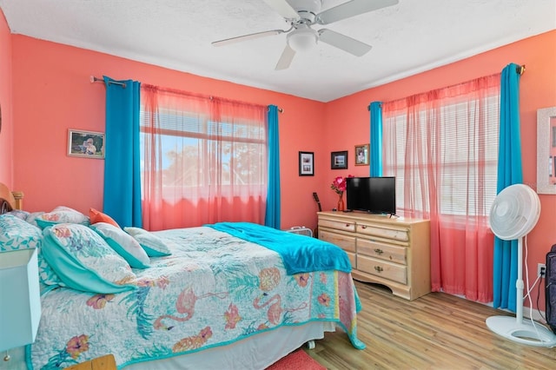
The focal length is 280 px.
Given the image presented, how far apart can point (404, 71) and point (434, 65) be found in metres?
0.35

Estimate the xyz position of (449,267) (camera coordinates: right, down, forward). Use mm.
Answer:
(1949, 942, 3199)

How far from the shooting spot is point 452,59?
3145 mm

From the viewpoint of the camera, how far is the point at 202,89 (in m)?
3.61

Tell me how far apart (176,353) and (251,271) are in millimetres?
619

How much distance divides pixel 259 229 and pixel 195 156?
51.3 inches

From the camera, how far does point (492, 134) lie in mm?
2898

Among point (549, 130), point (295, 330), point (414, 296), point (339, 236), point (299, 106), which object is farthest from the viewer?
point (299, 106)

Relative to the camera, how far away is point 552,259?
2299 millimetres

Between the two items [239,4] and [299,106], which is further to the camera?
[299,106]

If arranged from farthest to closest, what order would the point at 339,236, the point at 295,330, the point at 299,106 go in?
the point at 299,106 > the point at 339,236 > the point at 295,330

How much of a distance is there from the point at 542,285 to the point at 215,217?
11.3ft

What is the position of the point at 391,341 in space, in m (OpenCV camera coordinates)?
(0.91, 1.26, 2.26)

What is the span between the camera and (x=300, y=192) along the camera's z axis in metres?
4.57

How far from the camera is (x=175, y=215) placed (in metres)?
3.38

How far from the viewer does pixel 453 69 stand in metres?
3.19

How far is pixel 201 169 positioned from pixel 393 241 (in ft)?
8.00

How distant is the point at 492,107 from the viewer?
2.89 meters

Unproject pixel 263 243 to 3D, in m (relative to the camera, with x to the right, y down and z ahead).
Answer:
(-0.12, 0.49, 2.33)

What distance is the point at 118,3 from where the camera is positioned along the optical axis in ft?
7.16

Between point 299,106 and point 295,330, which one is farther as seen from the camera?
point 299,106

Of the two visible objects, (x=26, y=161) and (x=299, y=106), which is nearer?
(x=26, y=161)

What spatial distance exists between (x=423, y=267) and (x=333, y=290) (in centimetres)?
161
